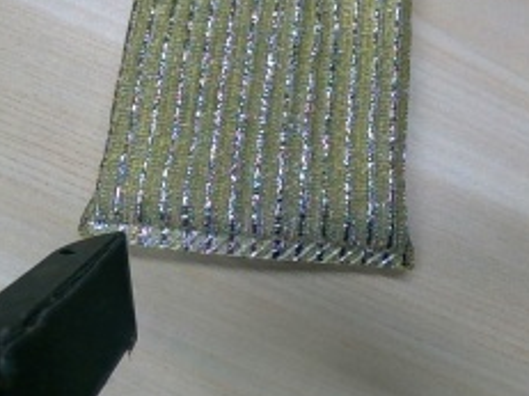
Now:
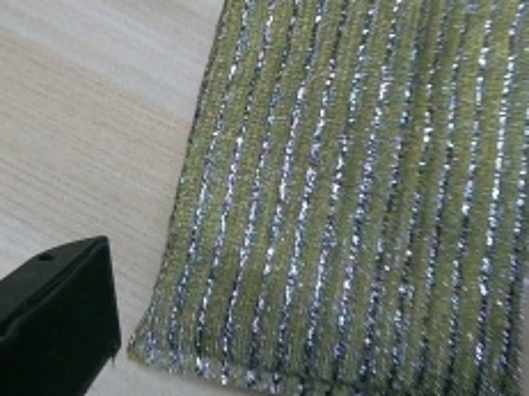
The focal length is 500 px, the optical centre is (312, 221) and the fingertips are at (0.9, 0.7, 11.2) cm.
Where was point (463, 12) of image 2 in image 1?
out of view
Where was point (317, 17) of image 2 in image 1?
out of view
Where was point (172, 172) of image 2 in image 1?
[111, 85]
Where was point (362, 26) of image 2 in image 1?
out of view
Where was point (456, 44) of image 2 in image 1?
out of view
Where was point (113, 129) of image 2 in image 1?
[57, 54]
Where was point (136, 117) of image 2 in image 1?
[77, 44]
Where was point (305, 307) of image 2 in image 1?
[225, 170]
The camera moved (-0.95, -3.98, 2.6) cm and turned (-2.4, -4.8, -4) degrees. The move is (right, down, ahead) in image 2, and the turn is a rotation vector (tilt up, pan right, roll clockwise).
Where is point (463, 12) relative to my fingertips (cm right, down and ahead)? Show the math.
In image 1: out of view, so can't triangulate
Estimated depth: about 13.9 cm
Right of the camera = (x - centre x) * depth / focal length = (463 - 312) * 13.9 / 500 = 4.2 cm
Down from the camera = (y - centre y) * depth / focal length = (12 - 221) * 13.9 / 500 = -5.8 cm
Offset = (right, down, depth) - fingertips = (4.2, -5.8, 13.9) - (0.9, 0.7, 11.2) = (3.3, -6.5, 2.7) cm
Is that point where the fingertips would close? no
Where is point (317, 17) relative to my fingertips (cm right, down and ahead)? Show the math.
In image 1: out of view, so can't triangulate
Estimated depth: about 13.8 cm
Right of the camera = (x - centre x) * depth / focal length = (317 - 312) * 13.8 / 500 = 0.1 cm
Down from the camera = (y - centre y) * depth / focal length = (17 - 221) * 13.8 / 500 = -5.6 cm
Offset = (right, down, depth) - fingertips = (0.1, -5.6, 13.8) - (0.9, 0.7, 11.2) = (-0.8, -6.3, 2.6) cm
Is that point where the fingertips would close? no
